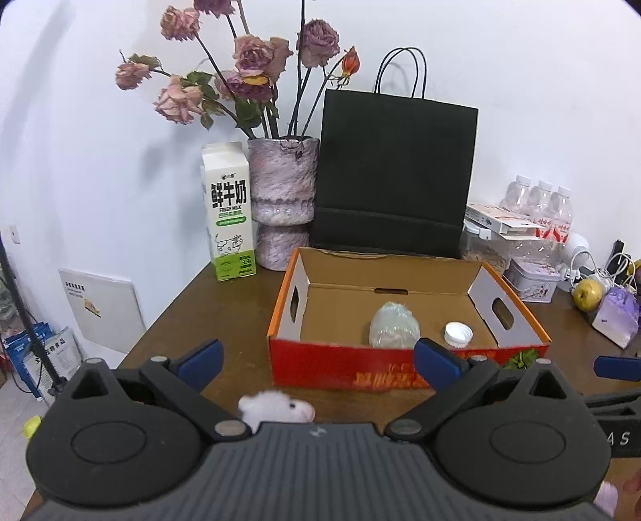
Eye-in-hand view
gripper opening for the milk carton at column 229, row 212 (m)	0.07
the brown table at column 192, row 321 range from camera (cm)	41
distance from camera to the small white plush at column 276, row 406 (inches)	9
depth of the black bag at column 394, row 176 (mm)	458
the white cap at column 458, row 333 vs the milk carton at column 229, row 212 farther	milk carton
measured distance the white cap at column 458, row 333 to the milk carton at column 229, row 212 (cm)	40
